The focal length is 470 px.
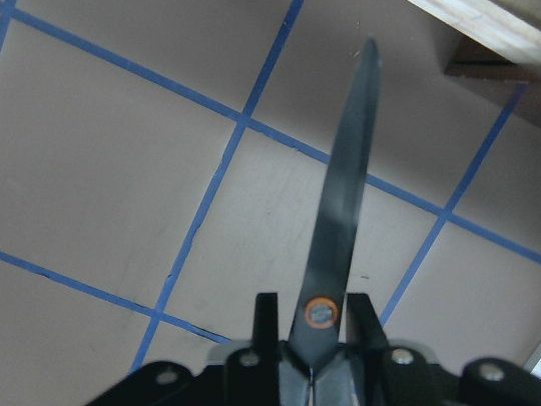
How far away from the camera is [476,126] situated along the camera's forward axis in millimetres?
471

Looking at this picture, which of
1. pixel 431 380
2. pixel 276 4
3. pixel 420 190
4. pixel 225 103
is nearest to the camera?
pixel 431 380

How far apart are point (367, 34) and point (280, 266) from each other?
0.837 ft

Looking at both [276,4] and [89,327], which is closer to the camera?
[276,4]

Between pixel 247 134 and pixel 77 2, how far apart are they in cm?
19.6

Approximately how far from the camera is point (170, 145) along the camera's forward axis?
0.470m

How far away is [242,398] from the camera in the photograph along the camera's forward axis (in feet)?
0.299

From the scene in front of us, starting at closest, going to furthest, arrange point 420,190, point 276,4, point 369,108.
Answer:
point 369,108 → point 276,4 → point 420,190

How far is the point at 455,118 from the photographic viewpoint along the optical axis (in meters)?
0.468

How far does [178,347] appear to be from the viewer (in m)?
0.545

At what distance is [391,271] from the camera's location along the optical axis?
52.1 centimetres

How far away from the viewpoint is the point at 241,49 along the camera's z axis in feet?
1.449

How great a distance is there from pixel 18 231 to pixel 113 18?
240mm

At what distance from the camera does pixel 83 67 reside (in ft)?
1.455

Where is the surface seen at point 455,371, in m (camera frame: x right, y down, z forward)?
(0.223, 0.203, 0.566)

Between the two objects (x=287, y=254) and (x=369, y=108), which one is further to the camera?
(x=287, y=254)

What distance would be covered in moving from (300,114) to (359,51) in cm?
8.2

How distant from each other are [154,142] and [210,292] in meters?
0.175

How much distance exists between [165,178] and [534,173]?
1.268 ft

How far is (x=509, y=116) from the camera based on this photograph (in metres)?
0.468

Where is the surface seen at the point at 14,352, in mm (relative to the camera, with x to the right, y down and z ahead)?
(-290, 169, 541)

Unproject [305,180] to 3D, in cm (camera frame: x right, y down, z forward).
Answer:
(3.6, -2.3, 48.5)
